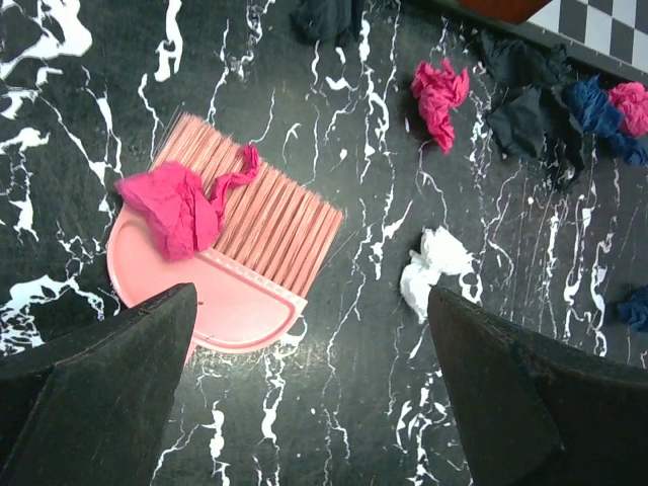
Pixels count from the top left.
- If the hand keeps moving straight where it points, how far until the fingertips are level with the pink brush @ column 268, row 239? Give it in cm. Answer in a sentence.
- I'd say 8.0 centimetres.
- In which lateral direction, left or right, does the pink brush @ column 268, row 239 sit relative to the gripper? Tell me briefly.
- The pink brush @ column 268, row 239? left.
